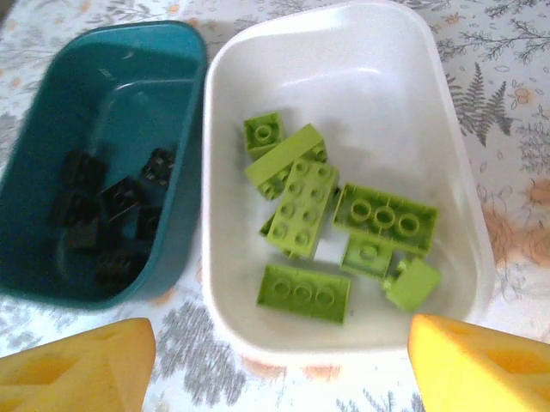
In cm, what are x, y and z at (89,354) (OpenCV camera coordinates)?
(-4.0, 3.1, 7.0)

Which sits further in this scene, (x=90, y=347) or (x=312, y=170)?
(x=312, y=170)

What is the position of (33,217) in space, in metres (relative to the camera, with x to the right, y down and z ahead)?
(-0.217, 0.011, 0.296)

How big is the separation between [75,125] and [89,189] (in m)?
0.072

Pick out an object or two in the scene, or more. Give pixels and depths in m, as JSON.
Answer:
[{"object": "dark teal tub", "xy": [112, 60], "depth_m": 0.328}, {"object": "white tub", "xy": [361, 69], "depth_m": 0.293}]

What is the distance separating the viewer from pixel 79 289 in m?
0.286

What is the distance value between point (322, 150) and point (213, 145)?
82 mm

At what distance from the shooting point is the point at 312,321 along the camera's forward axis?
0.792 feet

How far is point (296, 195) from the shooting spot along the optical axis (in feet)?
0.748

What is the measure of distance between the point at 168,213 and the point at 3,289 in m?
0.138

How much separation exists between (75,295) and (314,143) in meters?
0.217

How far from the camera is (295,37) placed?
26.8cm

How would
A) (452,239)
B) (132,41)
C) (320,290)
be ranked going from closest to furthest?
1. (452,239)
2. (320,290)
3. (132,41)

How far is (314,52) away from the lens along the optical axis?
28.2 cm

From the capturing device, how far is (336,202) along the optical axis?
249 millimetres

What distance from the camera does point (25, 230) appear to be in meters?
0.288

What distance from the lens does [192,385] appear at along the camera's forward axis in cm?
25.2

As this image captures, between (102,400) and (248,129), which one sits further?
(248,129)
